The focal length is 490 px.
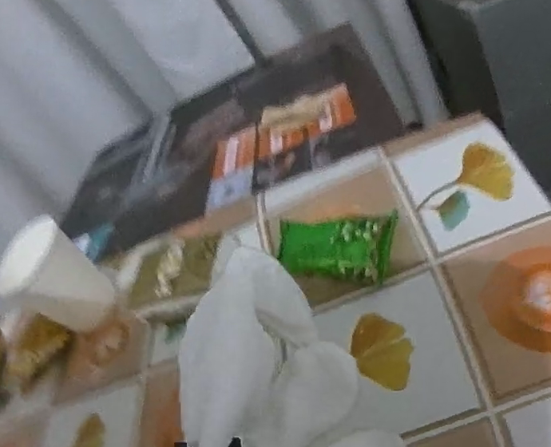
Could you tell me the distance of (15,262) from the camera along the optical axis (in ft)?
1.13

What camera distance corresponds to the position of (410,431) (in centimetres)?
19.4

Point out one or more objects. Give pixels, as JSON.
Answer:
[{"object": "white crumpled tissue", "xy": [264, 365]}]

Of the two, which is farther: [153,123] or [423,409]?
[153,123]

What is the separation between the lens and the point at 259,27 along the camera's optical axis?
2.758ft

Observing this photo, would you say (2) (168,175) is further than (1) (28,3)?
No

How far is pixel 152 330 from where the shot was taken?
331mm

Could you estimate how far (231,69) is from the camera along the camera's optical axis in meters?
0.88

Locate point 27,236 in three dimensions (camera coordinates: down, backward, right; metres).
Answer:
(0.003, -0.359, -0.196)

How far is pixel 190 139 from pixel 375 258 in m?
0.49

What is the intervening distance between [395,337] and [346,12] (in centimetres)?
83.1

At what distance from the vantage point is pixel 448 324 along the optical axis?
22.5cm

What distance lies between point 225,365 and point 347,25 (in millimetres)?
746

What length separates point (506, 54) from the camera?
2.332ft

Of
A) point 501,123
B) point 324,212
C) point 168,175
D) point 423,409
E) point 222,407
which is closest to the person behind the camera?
point 222,407

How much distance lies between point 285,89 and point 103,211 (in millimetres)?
307

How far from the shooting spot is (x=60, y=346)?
0.36 meters

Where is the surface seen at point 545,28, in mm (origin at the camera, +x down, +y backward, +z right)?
(-348, -684, 446)
